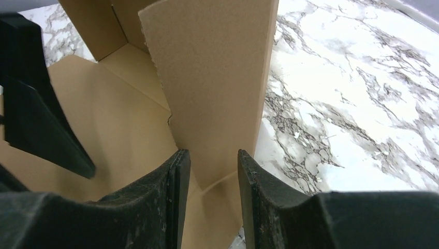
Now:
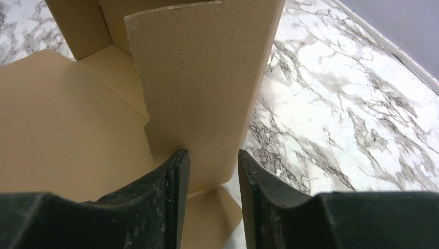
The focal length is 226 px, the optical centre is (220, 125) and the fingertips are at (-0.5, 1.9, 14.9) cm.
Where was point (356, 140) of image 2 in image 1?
[369, 95]
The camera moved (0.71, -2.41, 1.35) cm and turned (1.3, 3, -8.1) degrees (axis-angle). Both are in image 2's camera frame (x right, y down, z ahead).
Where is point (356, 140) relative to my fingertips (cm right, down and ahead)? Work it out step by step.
Same point in image 1: (369, 95)
Lens distortion: small
Corrected for the turn = (369, 95) rotated by (-1.3, -3, 8.1) degrees = (355, 121)
Parallax in y = 121 − 140 = -19 px
Pixels from centre = 121 − 125 = -4 px
Depth = (focal length × move down − pixels from centre × move ahead) / parallax = (226 × (-2.41) − (-4) × 1.35) / (-19) = (-544.66 − (-5.4)) / (-19) = -539.26 / (-19) = 28.4 cm
Right of the camera ≈ 17.3 cm
Down from the camera ≈ 1.8 cm
From the fingertips = (right, down, depth) − fingertips = (17.3, 1.8, 28.4) − (-0.5, 1.9, 14.9) = (17.8, -0.1, 13.5) cm
Is that point where the fingertips would close? no
